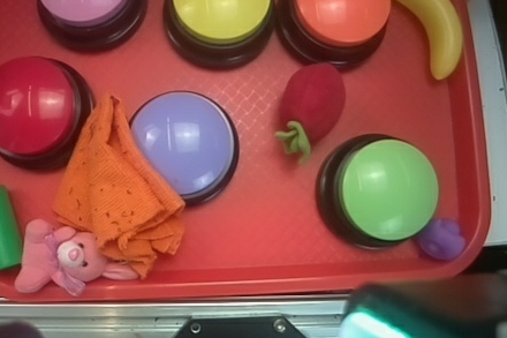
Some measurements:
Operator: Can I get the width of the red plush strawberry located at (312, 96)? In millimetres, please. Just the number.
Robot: 43
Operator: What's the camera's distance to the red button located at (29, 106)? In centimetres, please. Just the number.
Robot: 27
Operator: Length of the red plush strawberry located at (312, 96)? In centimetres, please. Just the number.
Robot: 6
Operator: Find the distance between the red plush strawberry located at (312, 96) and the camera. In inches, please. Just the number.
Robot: 10
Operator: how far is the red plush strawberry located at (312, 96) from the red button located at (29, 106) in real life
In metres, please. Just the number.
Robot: 0.20
